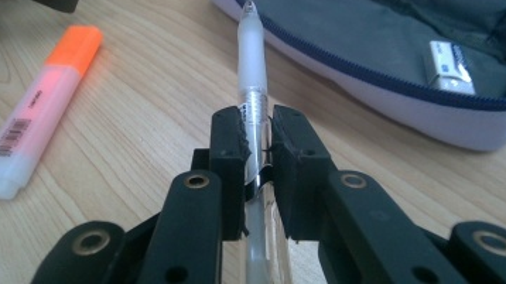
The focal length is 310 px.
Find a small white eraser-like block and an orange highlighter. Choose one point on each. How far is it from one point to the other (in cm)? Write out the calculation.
Small white eraser-like block: at (448, 67), depth ≈ 17.4 cm
Orange highlighter: at (40, 110), depth ≈ 16.7 cm
Gap in the image plane ≈ 23.0 cm
Depth gap = 17.4 − 16.7 = 0.7 cm
Total distance = √(gap in the image plane² + depth gap²) = √(23.0² + 0.7²) = 23.0 cm
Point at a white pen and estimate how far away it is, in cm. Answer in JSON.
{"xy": [250, 65], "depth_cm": 10.7}
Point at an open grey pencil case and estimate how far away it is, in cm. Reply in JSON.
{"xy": [383, 36], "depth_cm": 20.9}
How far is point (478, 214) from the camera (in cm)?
14.0
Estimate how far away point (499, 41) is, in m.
0.198
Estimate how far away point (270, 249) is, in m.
0.078
